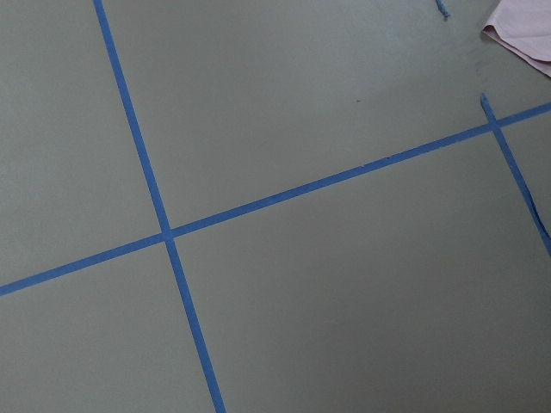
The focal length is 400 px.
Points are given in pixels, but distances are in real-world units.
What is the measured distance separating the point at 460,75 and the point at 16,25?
1.780 ft

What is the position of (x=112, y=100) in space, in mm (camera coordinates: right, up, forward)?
(-192, 128, 470)

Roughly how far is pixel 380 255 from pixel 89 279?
1.050 feet

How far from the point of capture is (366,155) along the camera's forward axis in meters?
0.467

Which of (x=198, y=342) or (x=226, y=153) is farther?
(x=226, y=153)

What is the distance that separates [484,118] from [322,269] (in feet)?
0.876

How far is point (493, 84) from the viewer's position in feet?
1.595

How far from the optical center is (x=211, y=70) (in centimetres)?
47.9

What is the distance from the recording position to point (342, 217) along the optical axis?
0.454 metres

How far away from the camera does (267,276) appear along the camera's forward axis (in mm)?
440

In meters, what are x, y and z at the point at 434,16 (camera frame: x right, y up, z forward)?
(0.198, 0.240, 0.499)

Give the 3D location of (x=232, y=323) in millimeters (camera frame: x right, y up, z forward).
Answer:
(-47, -123, 431)

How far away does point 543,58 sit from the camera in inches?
19.34

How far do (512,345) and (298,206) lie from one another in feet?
0.911

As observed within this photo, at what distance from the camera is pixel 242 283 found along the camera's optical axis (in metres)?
0.438

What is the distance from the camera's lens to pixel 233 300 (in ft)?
1.426

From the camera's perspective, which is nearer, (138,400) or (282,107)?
(138,400)

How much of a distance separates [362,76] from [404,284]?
0.250m

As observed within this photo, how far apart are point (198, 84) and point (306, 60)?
13.4 centimetres

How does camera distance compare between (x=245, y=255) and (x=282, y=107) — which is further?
(x=282, y=107)

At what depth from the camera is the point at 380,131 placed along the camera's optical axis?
472mm
